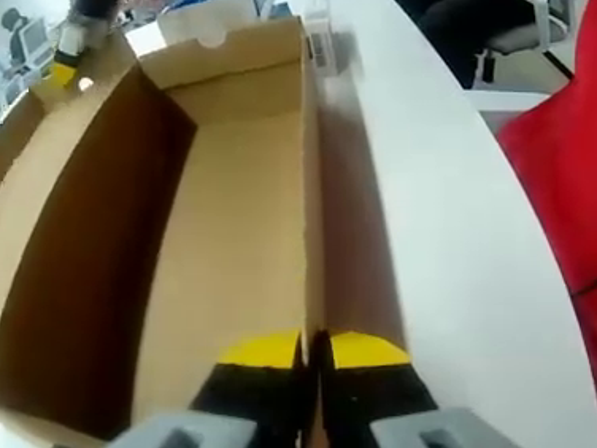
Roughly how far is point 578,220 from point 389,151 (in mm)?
154

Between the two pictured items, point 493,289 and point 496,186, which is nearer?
point 493,289

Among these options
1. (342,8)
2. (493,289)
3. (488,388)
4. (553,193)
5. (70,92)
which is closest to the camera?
(488,388)

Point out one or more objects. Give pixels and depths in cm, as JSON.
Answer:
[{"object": "box", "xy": [227, 229], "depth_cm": 22.8}]

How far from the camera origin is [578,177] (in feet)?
0.574

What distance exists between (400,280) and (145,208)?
7.56 inches

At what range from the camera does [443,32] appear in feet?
2.421

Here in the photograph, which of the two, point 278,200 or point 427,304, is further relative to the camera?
point 278,200

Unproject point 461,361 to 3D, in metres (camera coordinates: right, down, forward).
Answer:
(0.085, 0.075, 0.153)

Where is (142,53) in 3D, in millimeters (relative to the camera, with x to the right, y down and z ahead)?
(-319, -334, 556)

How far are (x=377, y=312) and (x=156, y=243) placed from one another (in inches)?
6.31

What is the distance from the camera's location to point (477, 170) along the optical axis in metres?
0.218

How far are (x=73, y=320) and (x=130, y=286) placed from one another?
0.180 ft

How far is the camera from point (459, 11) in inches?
27.91

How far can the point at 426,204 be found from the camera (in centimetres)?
21.4

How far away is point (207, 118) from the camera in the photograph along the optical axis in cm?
29.6

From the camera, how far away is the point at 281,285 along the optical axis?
0.197 meters

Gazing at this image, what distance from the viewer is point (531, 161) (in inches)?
9.42
